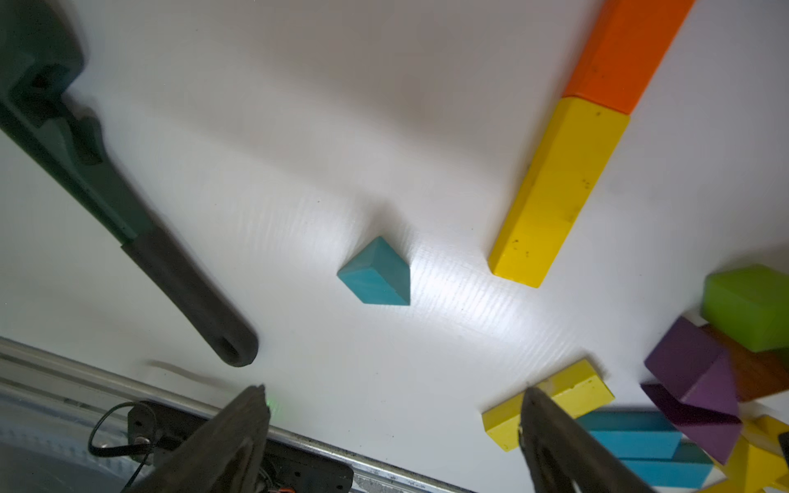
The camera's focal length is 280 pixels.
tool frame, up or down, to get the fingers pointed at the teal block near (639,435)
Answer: down
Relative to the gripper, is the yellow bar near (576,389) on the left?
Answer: no
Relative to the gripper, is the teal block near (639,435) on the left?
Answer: no
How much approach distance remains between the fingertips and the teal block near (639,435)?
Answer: 5.7 cm
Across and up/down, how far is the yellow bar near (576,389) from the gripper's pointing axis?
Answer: right 12.4 cm / down 7.8 cm
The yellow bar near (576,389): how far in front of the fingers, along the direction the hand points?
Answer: 6.3 cm
